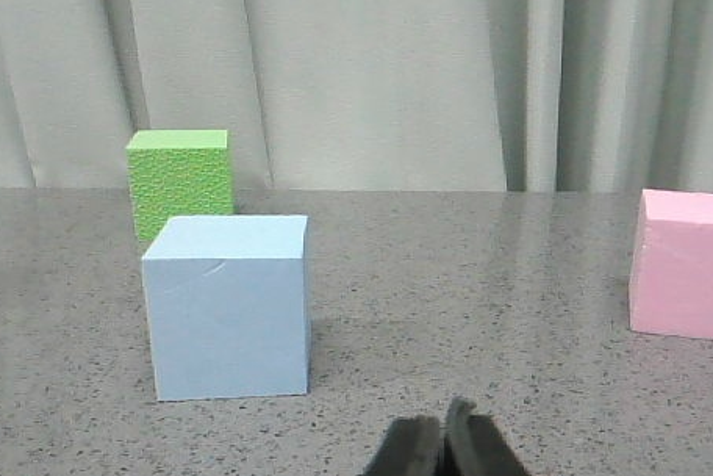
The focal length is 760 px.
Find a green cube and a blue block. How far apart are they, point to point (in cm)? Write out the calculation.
Green cube: pixel (180, 168), depth ≈ 48.5 cm
Blue block: pixel (225, 277), depth ≈ 29.6 cm
Offset in the image plane ≈ 10.8 cm
Depth offset = 48.5 − 29.6 = 18.9 cm
Straight-line distance = √(offset in the image plane² + depth offset²) = √(10.8² + 18.9²) = 21.8 cm
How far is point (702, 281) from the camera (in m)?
0.369
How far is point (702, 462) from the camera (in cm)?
28.0
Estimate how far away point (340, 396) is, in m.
0.318
